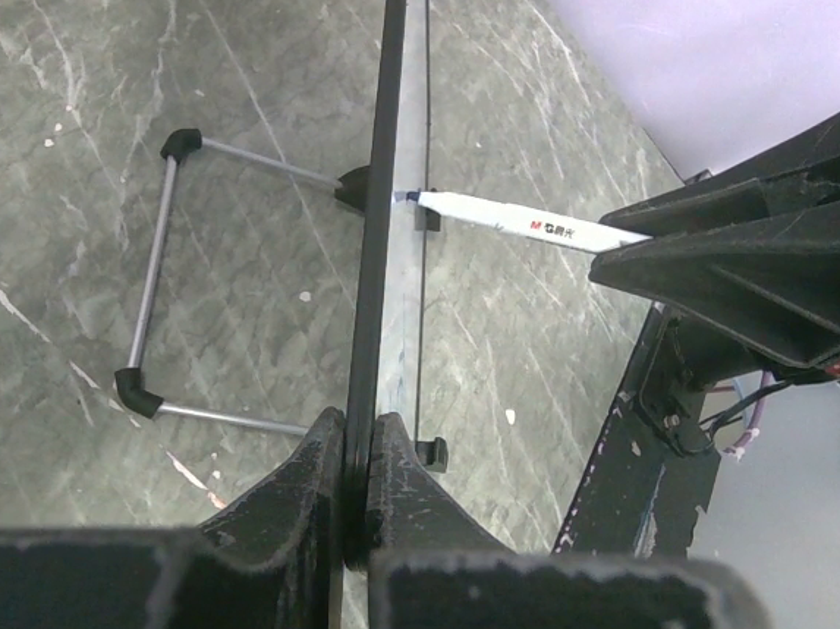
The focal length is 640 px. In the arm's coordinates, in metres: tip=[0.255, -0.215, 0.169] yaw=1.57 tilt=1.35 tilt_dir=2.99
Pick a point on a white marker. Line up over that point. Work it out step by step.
White marker: pixel (513, 220)
Going straight down, the gripper lands at: (167, 515)
Error right in the picture: about 0.054 m
Error up in the picture: about 0.079 m
Picture right, in the arm's axes = (cos(yaw), sin(yaw)) = (cos(1.57), sin(1.57)) = (0.001, 1.000)
Picture up, in the arm's axes = (-sin(yaw), cos(yaw)) = (-1.000, 0.001)
Move = error right * picture right + error up * picture up = 0.054 * (0.001, 1.000) + 0.079 * (-1.000, 0.001) = (-0.079, 0.054) m
Goal = tip + move = (0.255, -0.215) + (-0.079, 0.054) = (0.176, -0.161) m
Length of the move = sqrt((-0.079)^2 + 0.054^2) = 0.096 m
Lined up before the move (within 0.02 m)? 0.096 >= 0.02, so no
